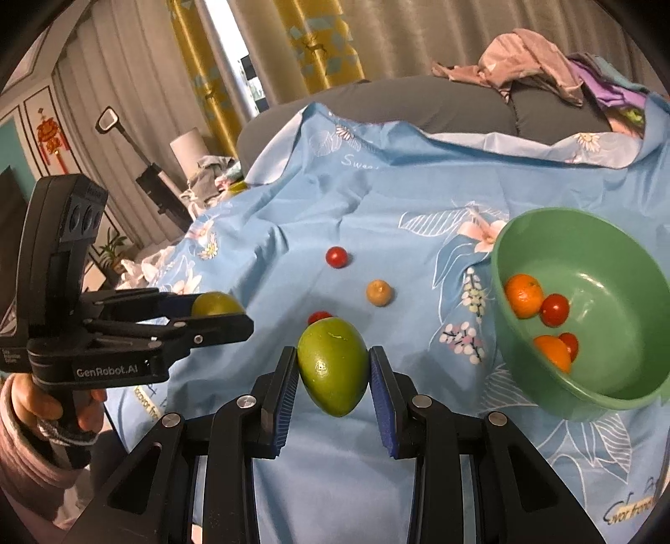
Which sideways nudge to the red tomato at column 555, row 310 is the risky one with the smooth green egg-shaped fruit at column 333, row 363 nearby, left or right from the camera's view?

Left.

If something is placed just right of the smooth green egg-shaped fruit at column 333, row 363 in the picture, is it on the side of the smooth green egg-shaped fruit at column 333, row 363 that faces the red tomato at column 555, row 310?

Yes.

